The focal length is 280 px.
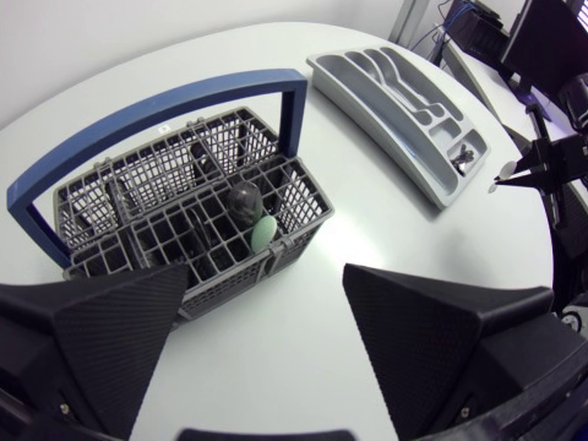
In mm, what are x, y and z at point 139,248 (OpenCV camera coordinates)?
(-115, 23, 185)

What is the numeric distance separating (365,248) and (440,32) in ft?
4.20

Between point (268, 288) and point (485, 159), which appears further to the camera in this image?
point (485, 159)

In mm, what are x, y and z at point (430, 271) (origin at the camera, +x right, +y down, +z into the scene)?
(198, 75, 363)

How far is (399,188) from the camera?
420mm

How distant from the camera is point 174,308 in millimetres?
90

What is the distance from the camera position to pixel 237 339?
277mm

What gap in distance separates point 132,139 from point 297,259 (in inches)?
12.00

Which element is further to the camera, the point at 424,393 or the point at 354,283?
the point at 354,283

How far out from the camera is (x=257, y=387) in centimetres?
25.8

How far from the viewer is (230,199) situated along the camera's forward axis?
0.20 meters

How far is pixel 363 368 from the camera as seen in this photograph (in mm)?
288

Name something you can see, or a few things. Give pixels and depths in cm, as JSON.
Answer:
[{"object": "dark utensil", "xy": [241, 200], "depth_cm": 19.9}]

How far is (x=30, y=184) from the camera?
0.303ft

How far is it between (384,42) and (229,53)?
0.50 m

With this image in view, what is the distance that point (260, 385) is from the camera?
260mm

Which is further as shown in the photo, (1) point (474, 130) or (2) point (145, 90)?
(1) point (474, 130)

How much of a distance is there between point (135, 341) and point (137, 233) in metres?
0.15
